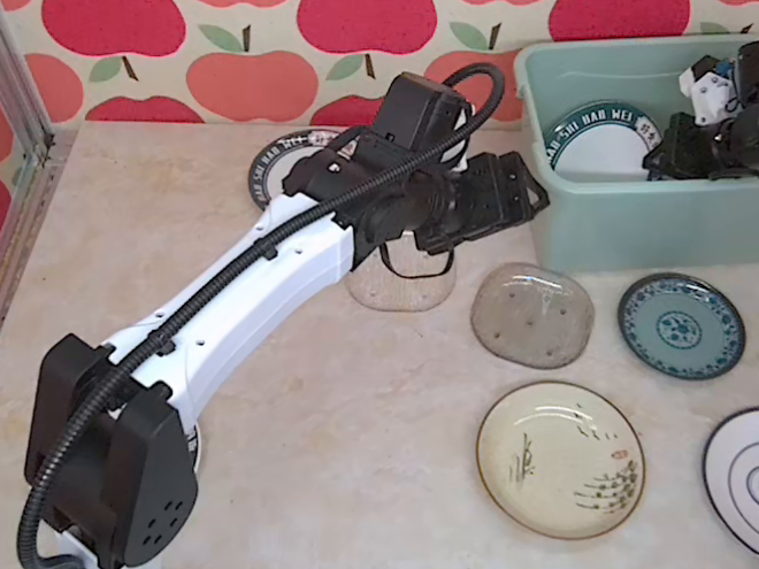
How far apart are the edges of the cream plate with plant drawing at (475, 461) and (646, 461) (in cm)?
18.3
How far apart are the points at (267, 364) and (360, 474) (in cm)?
17.9
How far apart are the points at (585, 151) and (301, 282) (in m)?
0.635
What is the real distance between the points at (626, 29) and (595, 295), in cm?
37.0
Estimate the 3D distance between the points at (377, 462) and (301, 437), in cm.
9.1
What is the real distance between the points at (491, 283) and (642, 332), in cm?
19.0
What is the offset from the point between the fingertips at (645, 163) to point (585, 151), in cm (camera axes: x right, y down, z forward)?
-6.1, -2.0, 6.0
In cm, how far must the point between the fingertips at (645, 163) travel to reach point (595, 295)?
17.6
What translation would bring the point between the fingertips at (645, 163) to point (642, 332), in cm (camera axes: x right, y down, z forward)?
-1.3, 20.6, -2.8
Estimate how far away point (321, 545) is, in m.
0.865
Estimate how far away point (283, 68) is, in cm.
118.4
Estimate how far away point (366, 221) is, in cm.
59.6
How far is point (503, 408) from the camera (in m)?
0.935
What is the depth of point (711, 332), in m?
1.018
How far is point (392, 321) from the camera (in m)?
1.043
